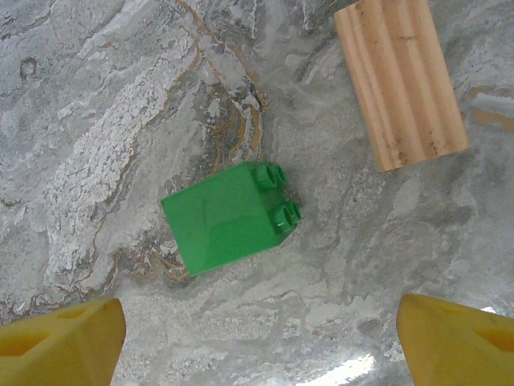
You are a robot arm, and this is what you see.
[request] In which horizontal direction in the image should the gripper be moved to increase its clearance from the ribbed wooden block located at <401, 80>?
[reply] left
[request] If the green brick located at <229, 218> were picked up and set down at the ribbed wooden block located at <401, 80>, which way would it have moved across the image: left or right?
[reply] right
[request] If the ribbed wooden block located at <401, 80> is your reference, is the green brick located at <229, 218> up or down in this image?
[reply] down
